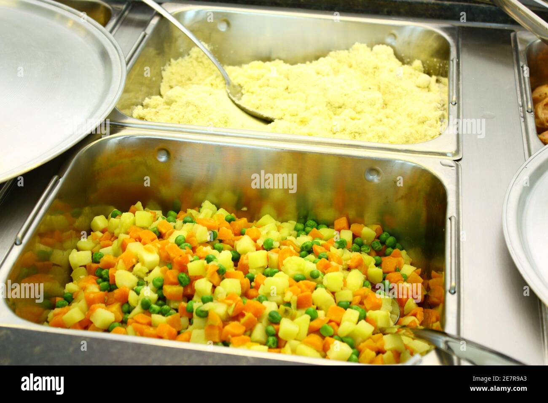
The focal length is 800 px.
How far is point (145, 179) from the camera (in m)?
0.68
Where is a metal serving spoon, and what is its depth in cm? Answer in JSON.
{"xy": [456, 344], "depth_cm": 50.8}
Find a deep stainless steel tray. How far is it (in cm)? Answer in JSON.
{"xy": [304, 47], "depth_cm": 80.3}
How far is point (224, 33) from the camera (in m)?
0.80
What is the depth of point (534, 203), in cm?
58.0
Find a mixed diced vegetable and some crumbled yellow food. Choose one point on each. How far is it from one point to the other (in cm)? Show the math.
Mixed diced vegetable: at (239, 283), depth ≈ 59.2 cm
Crumbled yellow food: at (308, 96), depth ≈ 73.6 cm
Gap in the image plane ≈ 16.8 cm
Depth gap = 73.6 - 59.2 = 14.4 cm
Distance = √(gap in the image plane² + depth gap²) = √(16.8² + 14.4²) = 22.1 cm
